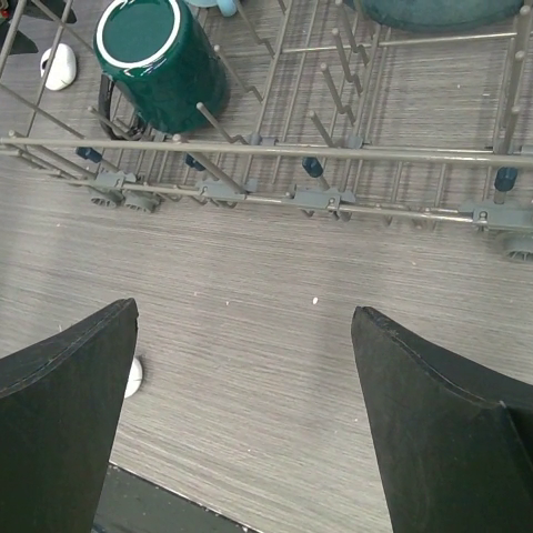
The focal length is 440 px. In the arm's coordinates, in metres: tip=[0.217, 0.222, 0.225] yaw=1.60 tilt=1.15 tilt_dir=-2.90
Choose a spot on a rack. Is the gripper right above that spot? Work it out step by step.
Rack: pixel (353, 119)
Where the gripper would land: (364, 346)
Gap right in the image ≈ 0.003 m
Gap up in the image ≈ 0.188 m
Image right, in the arm's axes = (cos(yaw), sin(yaw)) = (cos(1.60), sin(1.60)) = (-0.029, 1.000)
Image up, in the arm's axes = (-sin(yaw), cos(yaw)) = (-1.000, -0.029)
Move = gap right × image right + gap up × image up = 0.003 × (-0.029, 1.000) + 0.188 × (-1.000, -0.029) = (-0.188, -0.002) m
New position = tip + move = (0.217, 0.222) + (-0.188, -0.002) = (0.029, 0.220) m
Distance to move = √((-0.188)² + (-0.002)²) = 0.188 m
Lined up (within 0.02 m)? 0.188 ≥ 0.02, so no
